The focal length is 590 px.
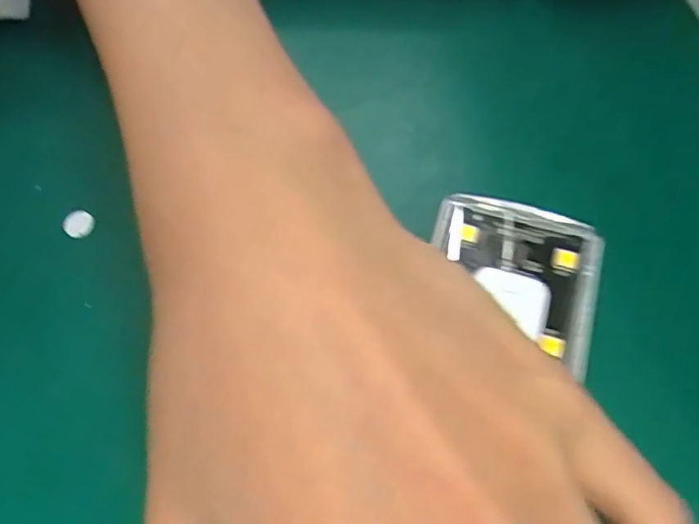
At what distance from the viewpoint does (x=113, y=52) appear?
155 millimetres

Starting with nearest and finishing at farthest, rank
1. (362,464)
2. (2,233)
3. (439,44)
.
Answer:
(362,464)
(2,233)
(439,44)

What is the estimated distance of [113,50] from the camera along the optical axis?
155 millimetres

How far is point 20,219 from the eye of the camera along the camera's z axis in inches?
8.32

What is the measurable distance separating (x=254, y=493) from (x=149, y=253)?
5.7 centimetres

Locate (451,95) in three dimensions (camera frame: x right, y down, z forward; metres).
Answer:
(0.052, -0.085, 0.298)

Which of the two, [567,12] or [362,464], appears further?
[567,12]

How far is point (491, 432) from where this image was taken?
4.23 inches

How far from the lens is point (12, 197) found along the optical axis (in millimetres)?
214

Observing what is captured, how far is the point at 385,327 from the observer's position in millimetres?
113

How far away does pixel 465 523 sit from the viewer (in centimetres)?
9.4

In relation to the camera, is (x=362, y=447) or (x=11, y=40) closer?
(x=362, y=447)

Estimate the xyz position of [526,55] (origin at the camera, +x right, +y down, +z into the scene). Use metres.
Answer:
(0.077, -0.090, 0.255)

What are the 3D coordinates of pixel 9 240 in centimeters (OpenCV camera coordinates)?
(-12.4, -0.8, 21.0)

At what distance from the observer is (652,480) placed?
12.3 centimetres

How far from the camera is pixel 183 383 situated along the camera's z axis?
11.5cm

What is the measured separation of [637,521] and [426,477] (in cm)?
5.5

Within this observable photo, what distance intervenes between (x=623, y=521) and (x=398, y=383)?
0.06 meters

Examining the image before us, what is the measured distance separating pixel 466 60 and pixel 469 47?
1.1cm

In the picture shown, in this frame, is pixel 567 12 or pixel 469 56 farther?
pixel 469 56

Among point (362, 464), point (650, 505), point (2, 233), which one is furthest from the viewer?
point (2, 233)
